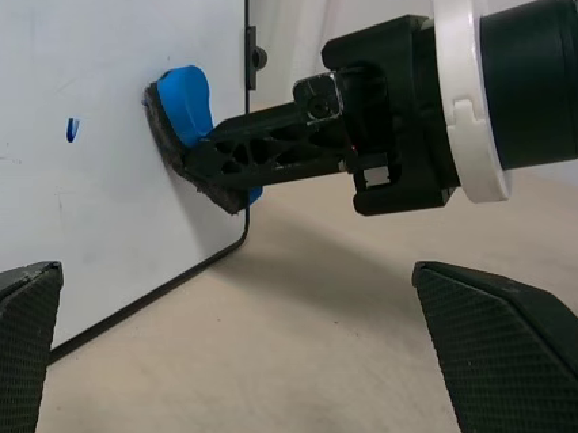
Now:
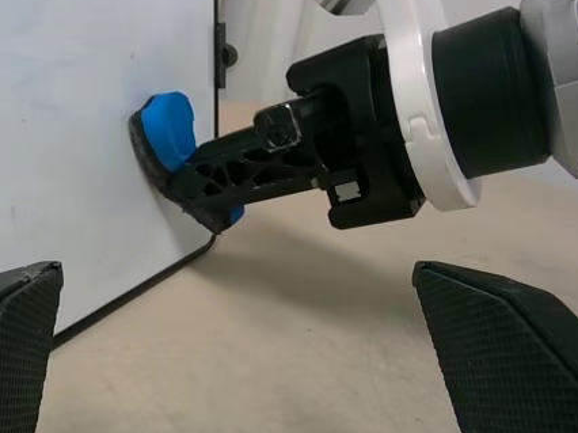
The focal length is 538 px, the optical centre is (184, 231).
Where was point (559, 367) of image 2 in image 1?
on the gripper
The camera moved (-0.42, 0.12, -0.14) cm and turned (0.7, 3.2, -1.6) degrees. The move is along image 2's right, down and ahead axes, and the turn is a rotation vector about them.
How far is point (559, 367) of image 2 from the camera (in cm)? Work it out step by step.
In image 1: it moves with the camera, so can't triangulate
Estimated depth ≈ 6.4 cm
